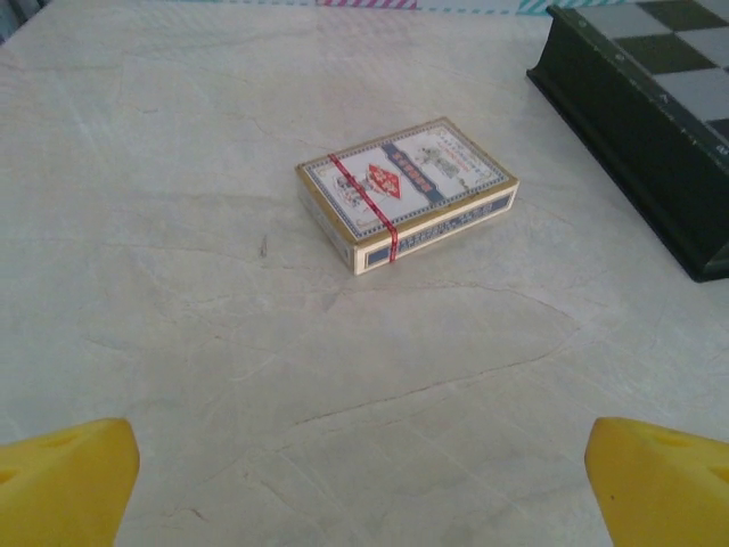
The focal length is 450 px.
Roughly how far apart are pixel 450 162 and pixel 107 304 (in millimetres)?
166

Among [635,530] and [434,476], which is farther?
[434,476]

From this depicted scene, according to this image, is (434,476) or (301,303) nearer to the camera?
(434,476)

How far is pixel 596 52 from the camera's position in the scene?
0.785 ft

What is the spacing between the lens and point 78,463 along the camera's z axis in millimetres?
77

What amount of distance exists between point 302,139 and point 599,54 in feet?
0.55

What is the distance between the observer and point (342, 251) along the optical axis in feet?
0.64

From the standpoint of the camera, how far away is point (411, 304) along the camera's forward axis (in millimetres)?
187

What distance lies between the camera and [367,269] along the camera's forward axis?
19.5cm

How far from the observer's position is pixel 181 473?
14.6 centimetres

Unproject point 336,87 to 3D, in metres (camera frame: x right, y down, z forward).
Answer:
(-0.014, -0.121, 0.288)

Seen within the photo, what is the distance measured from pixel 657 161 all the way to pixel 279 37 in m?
0.26

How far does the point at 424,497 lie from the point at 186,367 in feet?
0.32

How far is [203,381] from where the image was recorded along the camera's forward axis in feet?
0.54

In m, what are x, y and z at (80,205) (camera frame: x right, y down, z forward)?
(-0.138, -0.034, 0.220)

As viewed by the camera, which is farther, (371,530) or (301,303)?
(301,303)

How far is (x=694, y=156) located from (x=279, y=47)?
0.869 ft

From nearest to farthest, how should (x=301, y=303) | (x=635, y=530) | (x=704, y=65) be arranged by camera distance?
(x=635, y=530)
(x=301, y=303)
(x=704, y=65)

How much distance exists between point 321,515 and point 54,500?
8.7cm

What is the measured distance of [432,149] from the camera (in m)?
0.22

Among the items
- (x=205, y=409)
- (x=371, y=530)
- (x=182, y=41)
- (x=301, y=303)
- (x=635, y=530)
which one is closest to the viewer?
(x=635, y=530)

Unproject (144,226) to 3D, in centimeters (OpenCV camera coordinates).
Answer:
(-10.2, -2.3, 21.2)

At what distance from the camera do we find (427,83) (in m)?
0.29
